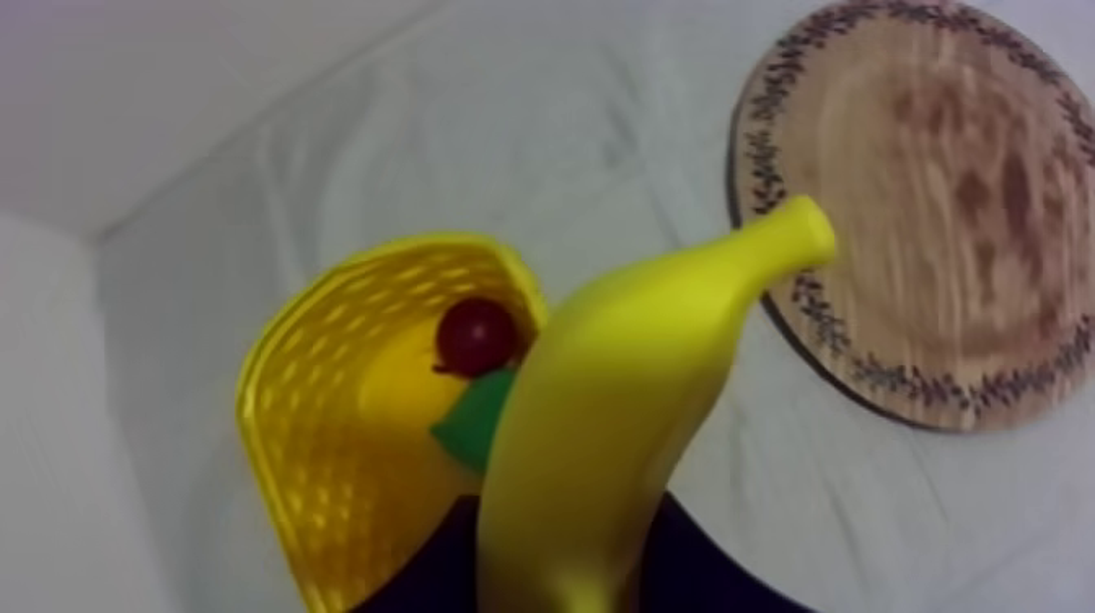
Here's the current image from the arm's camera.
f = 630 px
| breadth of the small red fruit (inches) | 2 |
